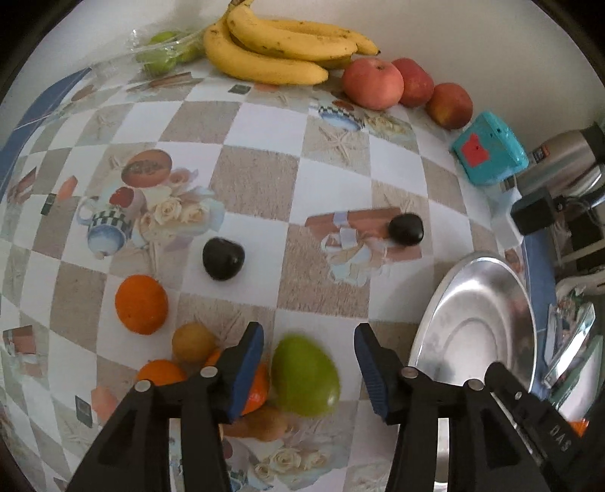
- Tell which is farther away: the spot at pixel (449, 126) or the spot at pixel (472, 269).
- The spot at pixel (449, 126)
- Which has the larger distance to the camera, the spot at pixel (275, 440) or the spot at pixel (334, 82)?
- The spot at pixel (334, 82)
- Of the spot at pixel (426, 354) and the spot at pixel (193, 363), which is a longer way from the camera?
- The spot at pixel (426, 354)
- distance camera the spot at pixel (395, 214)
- Approx. 19 cm
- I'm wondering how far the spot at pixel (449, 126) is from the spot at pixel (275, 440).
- Approx. 43 cm
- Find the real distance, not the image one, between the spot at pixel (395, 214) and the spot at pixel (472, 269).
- Approx. 9 cm
